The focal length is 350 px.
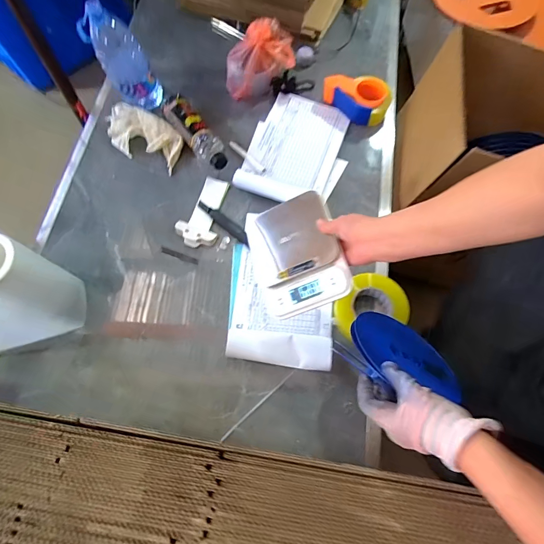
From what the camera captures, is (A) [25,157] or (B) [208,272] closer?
(B) [208,272]

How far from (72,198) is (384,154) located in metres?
0.777

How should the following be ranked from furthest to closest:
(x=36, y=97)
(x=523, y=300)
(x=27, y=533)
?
(x=36, y=97), (x=523, y=300), (x=27, y=533)

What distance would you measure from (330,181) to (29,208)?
196.3 cm

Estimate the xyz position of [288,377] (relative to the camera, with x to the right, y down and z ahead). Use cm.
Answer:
(3.2, 20.7, 68.4)

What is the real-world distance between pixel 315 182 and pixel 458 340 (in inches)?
18.24

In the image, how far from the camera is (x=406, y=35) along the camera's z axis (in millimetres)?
1586

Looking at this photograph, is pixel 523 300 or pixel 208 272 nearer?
pixel 523 300

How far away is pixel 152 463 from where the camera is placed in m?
0.425

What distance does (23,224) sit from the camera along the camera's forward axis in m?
2.044

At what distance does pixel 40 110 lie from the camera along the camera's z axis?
5.984ft

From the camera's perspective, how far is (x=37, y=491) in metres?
0.417

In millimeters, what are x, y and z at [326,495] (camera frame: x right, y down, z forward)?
(65, 263, 412)

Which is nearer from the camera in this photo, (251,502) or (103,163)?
(251,502)

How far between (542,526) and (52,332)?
0.807 m

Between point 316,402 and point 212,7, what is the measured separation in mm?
1109

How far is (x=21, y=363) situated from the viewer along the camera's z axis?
699 millimetres

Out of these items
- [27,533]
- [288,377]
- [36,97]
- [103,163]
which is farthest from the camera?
[36,97]

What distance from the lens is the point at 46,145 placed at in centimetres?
193.5

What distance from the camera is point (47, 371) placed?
27.29 inches

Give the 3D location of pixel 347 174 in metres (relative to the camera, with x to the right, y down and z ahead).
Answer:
(0.182, -0.237, 0.846)

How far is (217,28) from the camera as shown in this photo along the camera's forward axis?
1042 millimetres

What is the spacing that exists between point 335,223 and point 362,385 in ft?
0.787
